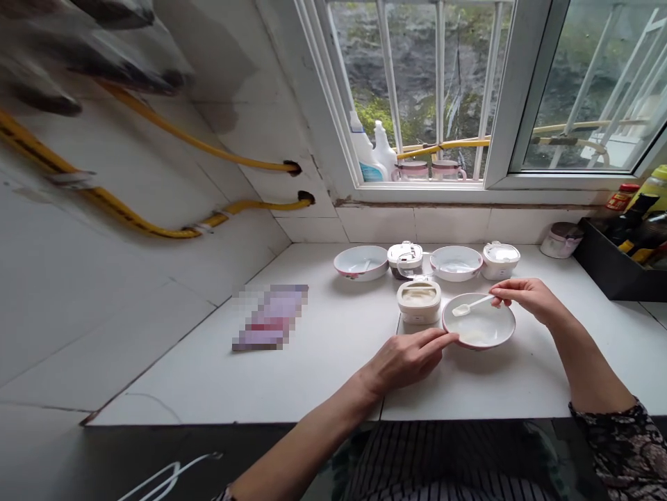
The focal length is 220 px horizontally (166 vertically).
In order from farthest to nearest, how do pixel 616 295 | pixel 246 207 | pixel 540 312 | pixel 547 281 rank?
pixel 246 207, pixel 547 281, pixel 616 295, pixel 540 312

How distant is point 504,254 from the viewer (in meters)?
0.355

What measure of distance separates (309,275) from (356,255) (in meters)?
0.137

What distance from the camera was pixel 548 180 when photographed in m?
0.377

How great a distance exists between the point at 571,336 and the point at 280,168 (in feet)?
2.159

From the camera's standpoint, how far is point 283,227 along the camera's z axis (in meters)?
0.729

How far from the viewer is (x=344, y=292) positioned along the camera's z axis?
1.816ft

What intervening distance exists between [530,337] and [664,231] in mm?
376

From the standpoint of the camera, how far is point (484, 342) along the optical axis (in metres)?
0.292

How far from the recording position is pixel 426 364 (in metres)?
0.264

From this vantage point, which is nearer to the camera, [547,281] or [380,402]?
[380,402]

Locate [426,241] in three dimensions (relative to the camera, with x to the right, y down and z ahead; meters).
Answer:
(0.243, -0.035, 0.598)

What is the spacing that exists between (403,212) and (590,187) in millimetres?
486

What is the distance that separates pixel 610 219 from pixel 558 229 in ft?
0.365

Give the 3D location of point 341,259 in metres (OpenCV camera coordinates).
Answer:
(0.017, 0.027, 0.562)

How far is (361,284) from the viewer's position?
541 millimetres

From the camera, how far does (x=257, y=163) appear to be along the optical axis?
57.0 centimetres

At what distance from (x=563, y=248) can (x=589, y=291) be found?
0.143 m

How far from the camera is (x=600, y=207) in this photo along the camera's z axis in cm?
31.0

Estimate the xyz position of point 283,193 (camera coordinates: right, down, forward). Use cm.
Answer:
(-10.5, -18.1, 63.5)

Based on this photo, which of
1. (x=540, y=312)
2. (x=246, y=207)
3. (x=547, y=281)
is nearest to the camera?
(x=540, y=312)

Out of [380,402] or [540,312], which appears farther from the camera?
[380,402]

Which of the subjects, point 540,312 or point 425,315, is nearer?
point 540,312
